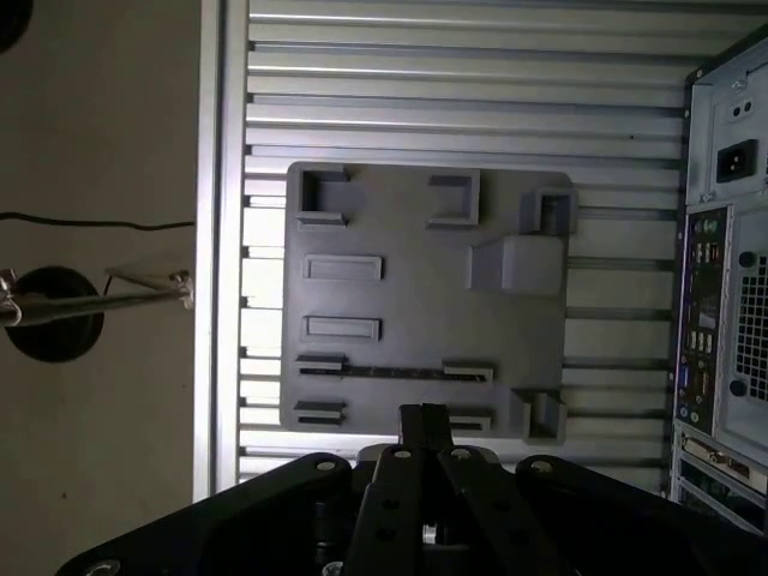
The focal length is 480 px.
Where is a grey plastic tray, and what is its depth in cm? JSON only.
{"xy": [423, 300], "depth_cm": 36.2}
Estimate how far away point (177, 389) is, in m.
1.14
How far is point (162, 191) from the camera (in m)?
1.14
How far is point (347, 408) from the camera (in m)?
0.37
